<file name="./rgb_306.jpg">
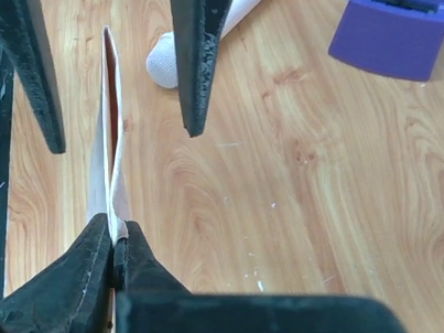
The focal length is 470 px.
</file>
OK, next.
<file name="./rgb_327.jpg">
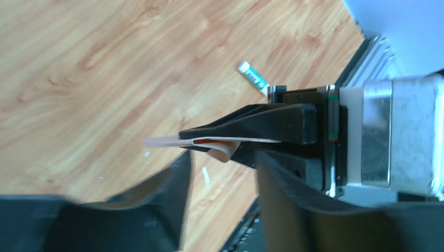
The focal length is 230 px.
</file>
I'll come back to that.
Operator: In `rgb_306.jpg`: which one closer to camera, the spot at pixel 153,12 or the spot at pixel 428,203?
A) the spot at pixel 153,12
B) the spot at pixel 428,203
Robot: B
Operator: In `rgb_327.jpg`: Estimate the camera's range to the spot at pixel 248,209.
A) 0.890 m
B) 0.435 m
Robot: B
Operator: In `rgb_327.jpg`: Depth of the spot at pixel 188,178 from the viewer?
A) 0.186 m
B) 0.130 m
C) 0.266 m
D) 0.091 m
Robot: B
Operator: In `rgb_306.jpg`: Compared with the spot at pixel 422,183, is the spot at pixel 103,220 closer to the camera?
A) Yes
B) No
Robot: A
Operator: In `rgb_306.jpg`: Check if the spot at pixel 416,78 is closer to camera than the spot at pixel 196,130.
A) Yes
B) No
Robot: B
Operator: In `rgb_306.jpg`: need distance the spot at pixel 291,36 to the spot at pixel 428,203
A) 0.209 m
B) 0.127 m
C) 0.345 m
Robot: A
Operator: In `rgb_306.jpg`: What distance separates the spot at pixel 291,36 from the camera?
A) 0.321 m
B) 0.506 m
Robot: B
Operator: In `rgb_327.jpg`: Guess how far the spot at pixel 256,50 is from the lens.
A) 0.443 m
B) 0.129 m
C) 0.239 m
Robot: A
